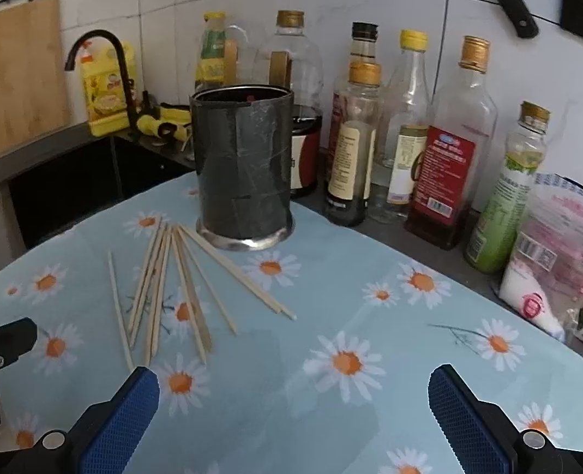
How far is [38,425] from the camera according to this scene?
17.7 cm

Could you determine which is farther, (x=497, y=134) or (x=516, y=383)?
(x=497, y=134)

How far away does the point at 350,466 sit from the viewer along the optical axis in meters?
0.183

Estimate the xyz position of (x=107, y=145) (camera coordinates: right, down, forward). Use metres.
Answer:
(-0.468, -0.247, 0.749)

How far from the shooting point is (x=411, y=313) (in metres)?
0.301

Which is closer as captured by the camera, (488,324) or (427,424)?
(427,424)

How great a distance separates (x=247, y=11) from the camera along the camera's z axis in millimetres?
502

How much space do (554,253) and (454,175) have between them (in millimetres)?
142

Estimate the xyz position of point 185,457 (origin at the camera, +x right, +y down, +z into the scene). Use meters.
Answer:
(-0.072, 0.145, 0.181)

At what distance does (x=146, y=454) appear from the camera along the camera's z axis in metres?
0.179

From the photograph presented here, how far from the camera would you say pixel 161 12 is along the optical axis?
653 mm

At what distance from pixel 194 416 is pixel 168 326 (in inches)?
3.65

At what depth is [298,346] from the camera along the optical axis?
26.7 centimetres

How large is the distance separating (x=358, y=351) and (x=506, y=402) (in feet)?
0.471

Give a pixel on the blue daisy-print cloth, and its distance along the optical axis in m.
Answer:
(344,447), 0.195 m

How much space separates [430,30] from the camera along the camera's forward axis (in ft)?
1.103

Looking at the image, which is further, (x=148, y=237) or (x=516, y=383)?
(x=148, y=237)

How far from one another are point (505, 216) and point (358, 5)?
336mm

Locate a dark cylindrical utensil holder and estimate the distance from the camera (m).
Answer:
(243, 164), 0.318 m
